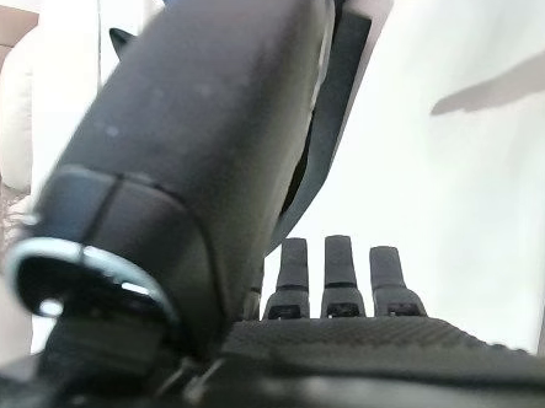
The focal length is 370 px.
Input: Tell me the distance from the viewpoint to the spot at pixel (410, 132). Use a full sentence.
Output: The picture puts the spot at pixel (410, 132) at a depth of 0.294 meters.
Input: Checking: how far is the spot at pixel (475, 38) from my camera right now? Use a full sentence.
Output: The z-distance from the camera to the spot at pixel (475, 38) is 0.294 meters.
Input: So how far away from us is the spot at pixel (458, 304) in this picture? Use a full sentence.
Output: The spot at pixel (458, 304) appears at a camera distance of 0.278 meters.
